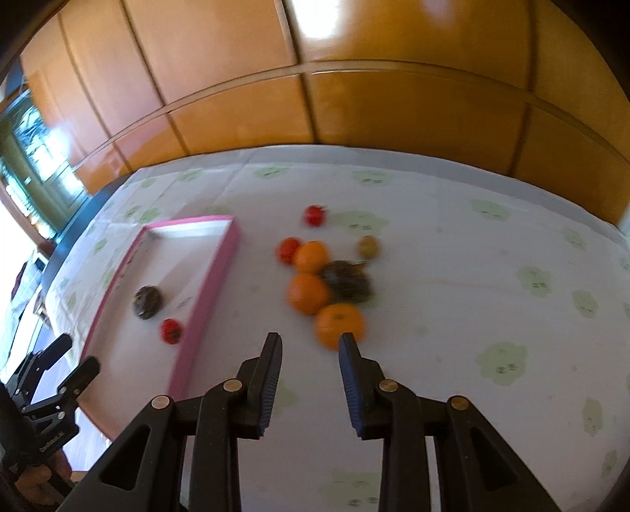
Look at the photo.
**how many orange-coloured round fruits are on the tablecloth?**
There are three orange ones.

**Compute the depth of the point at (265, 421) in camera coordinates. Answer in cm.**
7.0 centimeters

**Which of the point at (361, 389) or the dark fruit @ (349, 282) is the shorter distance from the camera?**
the point at (361, 389)

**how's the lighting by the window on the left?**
Very bright, blown out in places.

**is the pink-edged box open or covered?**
It's open, with no lid over it.

